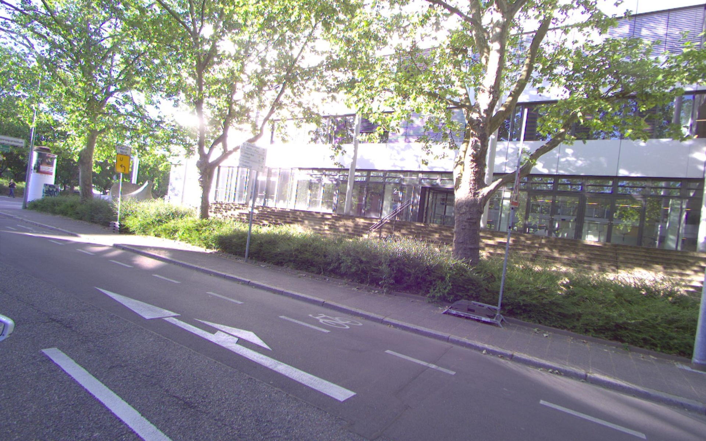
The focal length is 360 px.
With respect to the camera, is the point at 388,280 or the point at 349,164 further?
the point at 349,164

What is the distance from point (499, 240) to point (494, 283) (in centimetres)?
804

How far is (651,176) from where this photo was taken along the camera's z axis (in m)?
16.5

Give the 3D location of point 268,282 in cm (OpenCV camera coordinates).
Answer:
(-208, 122, 883)

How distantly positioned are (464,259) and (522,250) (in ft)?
22.9

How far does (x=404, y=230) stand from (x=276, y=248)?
7895 mm

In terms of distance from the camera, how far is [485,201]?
338 inches

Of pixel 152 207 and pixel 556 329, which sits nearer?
pixel 556 329

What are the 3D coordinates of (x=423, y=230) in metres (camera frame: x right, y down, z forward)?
(3.23, -0.01, 17.17)

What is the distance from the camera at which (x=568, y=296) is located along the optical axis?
7.65 meters

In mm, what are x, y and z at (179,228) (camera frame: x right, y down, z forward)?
(-6639, -62, 13742)

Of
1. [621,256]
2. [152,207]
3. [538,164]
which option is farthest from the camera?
[152,207]

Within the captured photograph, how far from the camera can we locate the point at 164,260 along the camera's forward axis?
1046 centimetres

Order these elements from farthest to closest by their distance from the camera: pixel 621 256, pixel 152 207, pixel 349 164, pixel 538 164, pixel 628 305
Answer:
pixel 349 164
pixel 152 207
pixel 621 256
pixel 538 164
pixel 628 305

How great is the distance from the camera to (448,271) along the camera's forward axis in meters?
8.24

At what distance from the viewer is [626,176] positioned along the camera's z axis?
16979 mm

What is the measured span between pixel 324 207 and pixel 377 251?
21.3 metres

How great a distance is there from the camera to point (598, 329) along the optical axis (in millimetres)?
6734

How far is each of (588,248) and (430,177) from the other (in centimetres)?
1444

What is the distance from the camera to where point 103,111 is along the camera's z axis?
18567 mm

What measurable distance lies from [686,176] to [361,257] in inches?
625

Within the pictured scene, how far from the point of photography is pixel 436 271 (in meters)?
8.60
